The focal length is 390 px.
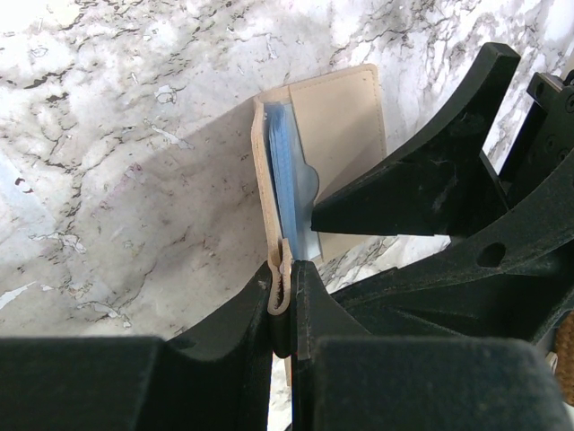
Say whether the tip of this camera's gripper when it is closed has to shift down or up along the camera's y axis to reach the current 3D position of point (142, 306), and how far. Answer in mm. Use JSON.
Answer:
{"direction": "down", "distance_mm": 19}

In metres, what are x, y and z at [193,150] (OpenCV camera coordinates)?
(-0.041, -0.028, 0.173)

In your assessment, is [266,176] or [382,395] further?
[266,176]

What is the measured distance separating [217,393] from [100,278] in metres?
0.128

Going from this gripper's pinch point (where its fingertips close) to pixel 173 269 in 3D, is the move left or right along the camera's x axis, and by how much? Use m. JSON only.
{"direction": "left", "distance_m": 0.051}

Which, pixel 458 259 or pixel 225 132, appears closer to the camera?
pixel 458 259

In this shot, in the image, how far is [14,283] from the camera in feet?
0.458

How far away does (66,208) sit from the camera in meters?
0.145

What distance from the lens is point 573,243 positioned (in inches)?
4.49

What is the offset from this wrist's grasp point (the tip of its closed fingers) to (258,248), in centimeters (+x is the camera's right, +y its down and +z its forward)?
(-1.5, -0.3, 5.8)

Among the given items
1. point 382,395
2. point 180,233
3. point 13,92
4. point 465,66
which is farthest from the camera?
point 465,66

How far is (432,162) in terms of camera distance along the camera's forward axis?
18.5 cm

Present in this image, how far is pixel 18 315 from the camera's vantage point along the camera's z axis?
0.142 metres

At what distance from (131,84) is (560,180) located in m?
0.150

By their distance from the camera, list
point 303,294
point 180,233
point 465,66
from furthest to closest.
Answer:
point 465,66 → point 180,233 → point 303,294

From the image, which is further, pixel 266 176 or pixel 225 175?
pixel 225 175

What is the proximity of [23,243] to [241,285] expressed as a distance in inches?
3.90

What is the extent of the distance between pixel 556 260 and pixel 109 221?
0.160 meters

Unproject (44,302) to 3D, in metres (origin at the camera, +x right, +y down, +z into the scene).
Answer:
(-0.090, 0.032, 0.147)

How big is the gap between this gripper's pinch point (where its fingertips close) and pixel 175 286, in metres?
0.061

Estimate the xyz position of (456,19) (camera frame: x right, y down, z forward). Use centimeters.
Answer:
(12.7, -14.7, 28.6)

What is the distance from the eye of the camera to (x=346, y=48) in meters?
0.220

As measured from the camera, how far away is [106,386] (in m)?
0.032

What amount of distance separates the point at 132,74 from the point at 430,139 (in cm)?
13.0

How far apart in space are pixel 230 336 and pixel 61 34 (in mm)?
121

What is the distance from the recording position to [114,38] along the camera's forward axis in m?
0.144

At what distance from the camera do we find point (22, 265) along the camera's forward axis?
0.459 feet
